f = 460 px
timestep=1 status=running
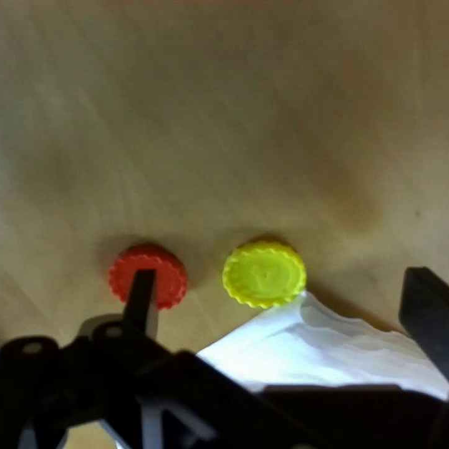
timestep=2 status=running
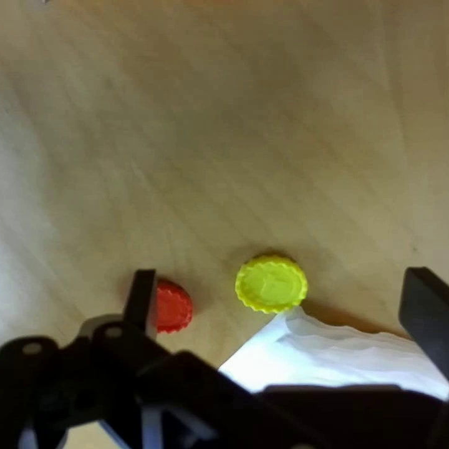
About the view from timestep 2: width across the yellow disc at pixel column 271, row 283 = 0.032 m
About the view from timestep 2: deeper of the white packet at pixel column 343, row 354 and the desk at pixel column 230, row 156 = the white packet
